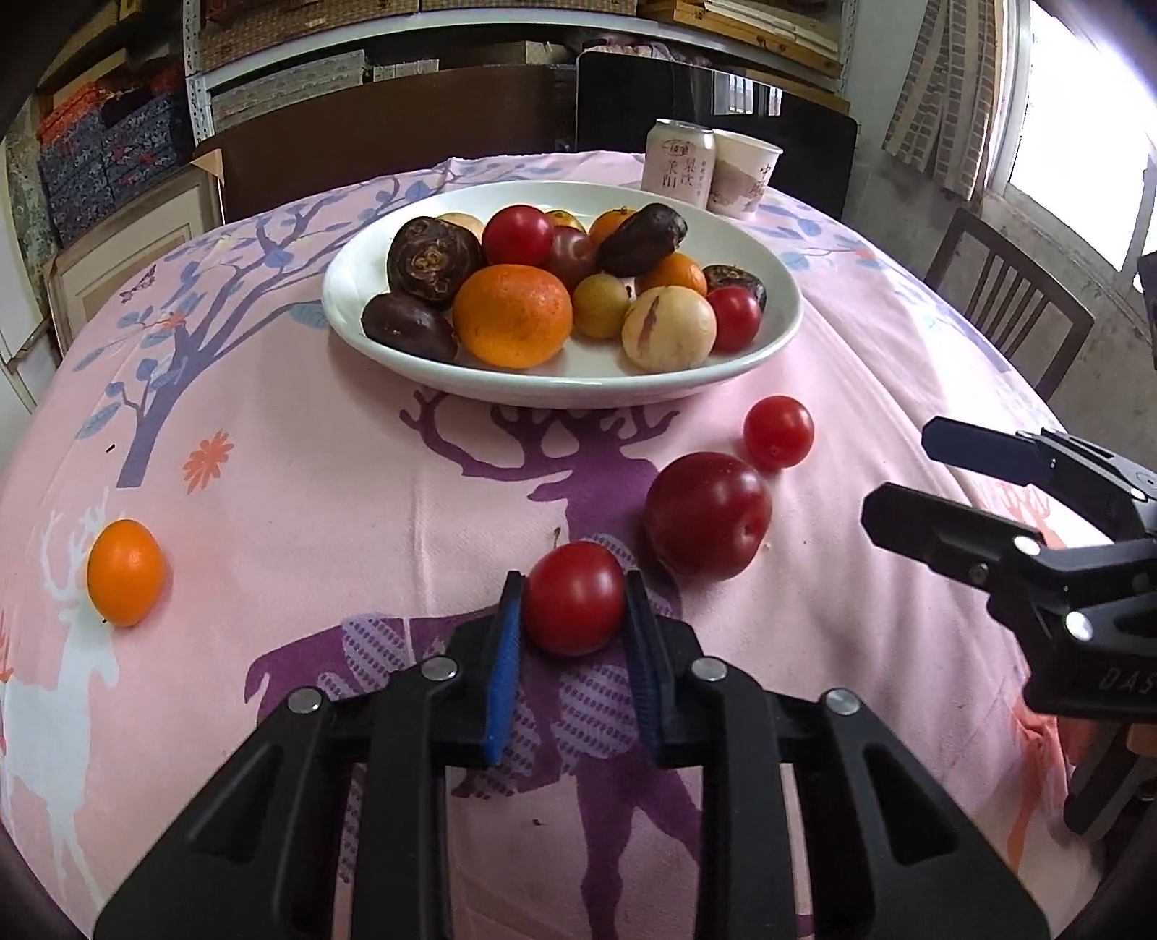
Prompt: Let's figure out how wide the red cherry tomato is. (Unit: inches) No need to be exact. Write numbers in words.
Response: One inch.

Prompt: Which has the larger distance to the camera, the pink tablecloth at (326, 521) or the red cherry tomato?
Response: The pink tablecloth.

